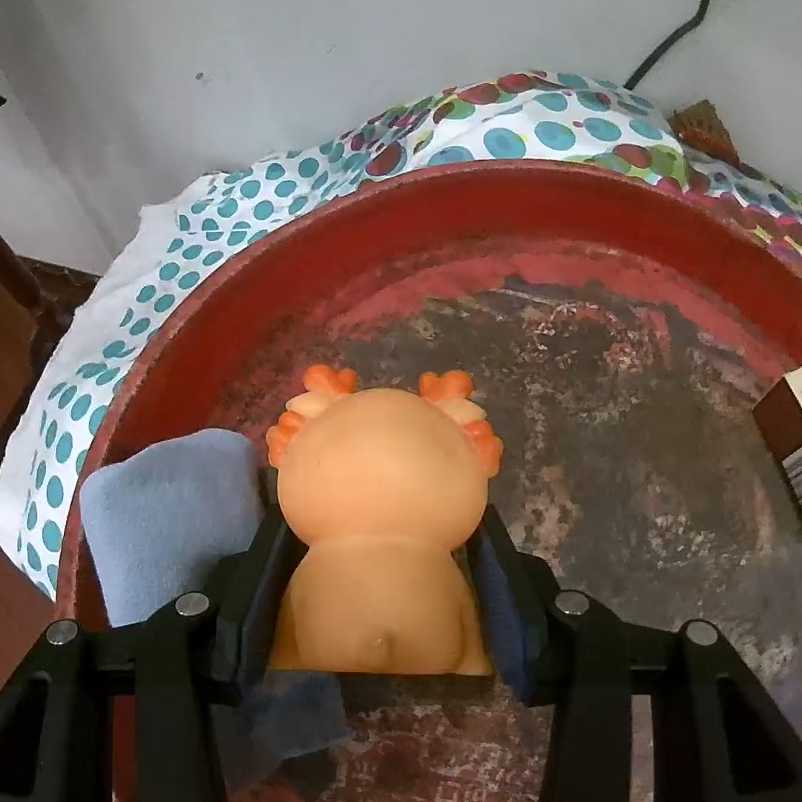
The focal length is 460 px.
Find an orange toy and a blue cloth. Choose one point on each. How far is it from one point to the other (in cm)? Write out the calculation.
Orange toy: pixel (382, 473), depth ≈ 9.4 cm
Blue cloth: pixel (163, 513), depth ≈ 9.8 cm
Gap across the image ≈ 5.4 cm
Depth gap = 9.8 − 9.4 = 0.4 cm
Distance = √(gap across the image² + depth gap²) = √(5.4² + 0.4²) = 5.4 cm
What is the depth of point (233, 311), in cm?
15.8
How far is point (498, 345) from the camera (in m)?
0.173
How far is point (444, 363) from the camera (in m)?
0.172
